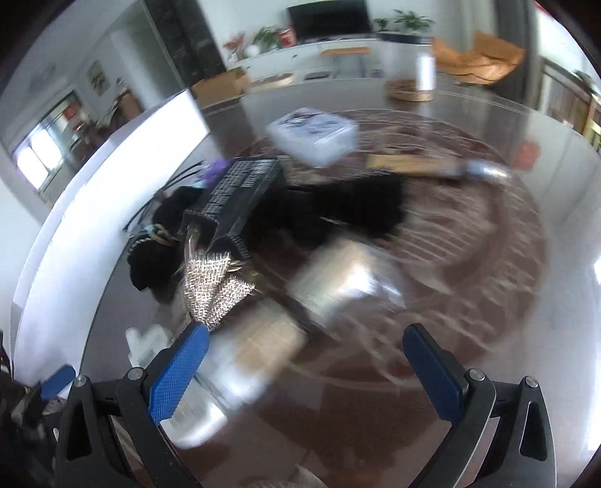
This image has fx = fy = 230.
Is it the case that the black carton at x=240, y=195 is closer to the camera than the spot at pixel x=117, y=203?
yes
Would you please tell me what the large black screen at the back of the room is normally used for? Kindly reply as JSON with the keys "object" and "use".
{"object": "television", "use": "watching programmes and films"}
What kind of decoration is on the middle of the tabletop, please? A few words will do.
A circular, swirling pattern
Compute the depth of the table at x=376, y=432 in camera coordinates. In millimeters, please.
around 95 mm
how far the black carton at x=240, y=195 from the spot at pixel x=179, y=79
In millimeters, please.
around 3812 mm
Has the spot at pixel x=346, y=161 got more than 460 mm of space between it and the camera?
no
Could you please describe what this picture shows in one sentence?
A gripper with blue pads reaches over a glossy brown table cluttered with small items, including a black box and a shiny bow, with a living area and a television in the background.
